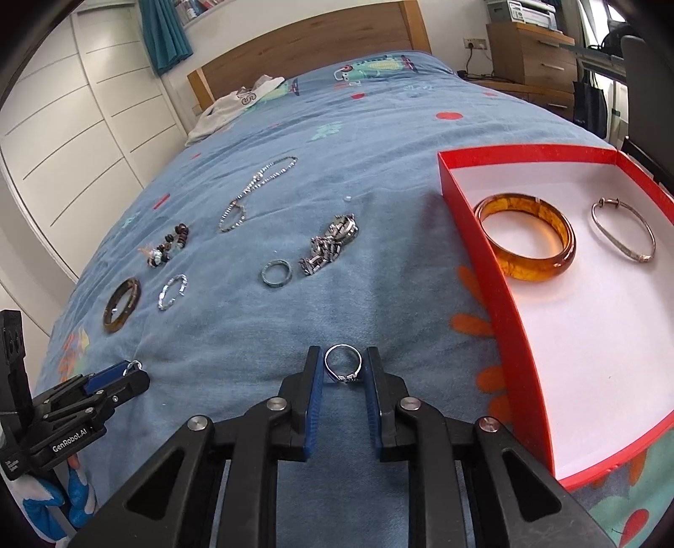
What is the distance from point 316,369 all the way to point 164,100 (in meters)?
2.23

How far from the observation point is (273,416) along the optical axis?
70 mm

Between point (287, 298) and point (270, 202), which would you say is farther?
point (270, 202)

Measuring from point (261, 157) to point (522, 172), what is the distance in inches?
14.09

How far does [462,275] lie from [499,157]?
11.1 cm

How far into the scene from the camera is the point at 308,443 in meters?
0.07

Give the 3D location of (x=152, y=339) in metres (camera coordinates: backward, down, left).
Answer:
(-0.174, 0.044, 0.161)

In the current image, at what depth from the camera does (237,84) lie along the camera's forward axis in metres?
1.22

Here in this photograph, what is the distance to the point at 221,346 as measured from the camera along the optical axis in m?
0.15

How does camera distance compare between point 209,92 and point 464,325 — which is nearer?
point 464,325

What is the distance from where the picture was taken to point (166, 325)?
0.582ft

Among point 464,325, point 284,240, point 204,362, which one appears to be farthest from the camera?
point 284,240

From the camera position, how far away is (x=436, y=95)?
446 millimetres

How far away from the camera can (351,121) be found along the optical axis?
385 mm

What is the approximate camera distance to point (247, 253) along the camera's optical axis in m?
0.19

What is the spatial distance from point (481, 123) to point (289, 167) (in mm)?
269

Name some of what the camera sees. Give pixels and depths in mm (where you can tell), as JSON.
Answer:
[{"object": "thin metal bangle", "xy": [625, 235]}, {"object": "red box", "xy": [484, 235], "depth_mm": 104}, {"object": "dark ring", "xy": [276, 273]}, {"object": "small silver ring", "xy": [343, 363]}, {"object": "amber bangle", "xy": [526, 242]}]

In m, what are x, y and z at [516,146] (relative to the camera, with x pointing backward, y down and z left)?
(-0.144, -0.108, -0.133)
